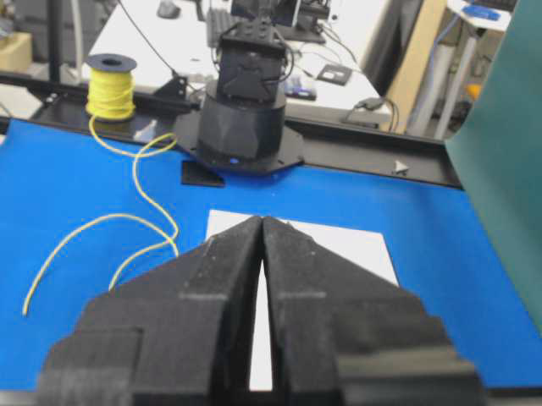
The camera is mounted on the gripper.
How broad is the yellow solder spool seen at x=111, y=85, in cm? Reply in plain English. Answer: The real width of the yellow solder spool seen at x=111, y=85 is roughly 6.9 cm.
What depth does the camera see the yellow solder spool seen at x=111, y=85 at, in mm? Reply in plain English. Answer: The distance from the camera to the yellow solder spool seen at x=111, y=85 is 848 mm.
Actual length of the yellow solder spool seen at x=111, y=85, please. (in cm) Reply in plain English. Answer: The longest measurement of the yellow solder spool seen at x=111, y=85 is around 11.2 cm.
